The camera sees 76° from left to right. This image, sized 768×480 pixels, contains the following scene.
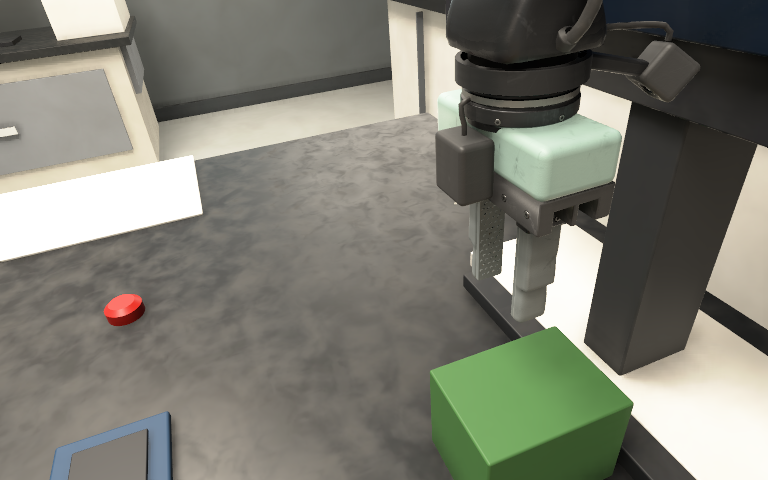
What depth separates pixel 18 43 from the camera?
253.0 cm

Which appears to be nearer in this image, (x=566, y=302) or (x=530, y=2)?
(x=530, y=2)

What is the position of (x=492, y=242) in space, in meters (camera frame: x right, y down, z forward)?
(0.076, 0.002, 0.348)

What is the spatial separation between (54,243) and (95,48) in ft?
6.926

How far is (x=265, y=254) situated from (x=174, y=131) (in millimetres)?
3202

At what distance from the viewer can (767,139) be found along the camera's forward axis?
272 mm

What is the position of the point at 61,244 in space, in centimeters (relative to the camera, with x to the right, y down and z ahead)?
(-50.3, 0.7, 77.0)

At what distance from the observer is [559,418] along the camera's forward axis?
346 millimetres

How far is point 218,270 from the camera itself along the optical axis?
0.688 metres

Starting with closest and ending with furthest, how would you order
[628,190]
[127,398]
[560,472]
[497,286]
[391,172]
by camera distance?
1. [560,472]
2. [628,190]
3. [127,398]
4. [497,286]
5. [391,172]

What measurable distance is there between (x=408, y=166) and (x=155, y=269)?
471mm

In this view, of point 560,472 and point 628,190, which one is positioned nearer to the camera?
point 560,472

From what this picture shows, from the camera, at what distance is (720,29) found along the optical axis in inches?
10.36

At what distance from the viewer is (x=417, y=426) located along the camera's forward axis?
0.454 meters

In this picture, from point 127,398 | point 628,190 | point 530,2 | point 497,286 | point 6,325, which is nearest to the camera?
point 530,2

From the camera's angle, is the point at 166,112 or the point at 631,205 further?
the point at 166,112

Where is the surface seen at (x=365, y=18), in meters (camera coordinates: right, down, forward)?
(-0.148, -1.770, 3.945)

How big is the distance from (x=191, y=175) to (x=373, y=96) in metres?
3.093

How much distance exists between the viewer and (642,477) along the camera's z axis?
15.15 inches

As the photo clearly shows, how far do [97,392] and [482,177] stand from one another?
0.473 metres

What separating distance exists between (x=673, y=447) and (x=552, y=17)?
1.160ft

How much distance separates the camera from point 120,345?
0.574 m

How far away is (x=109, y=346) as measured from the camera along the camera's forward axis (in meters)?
0.574
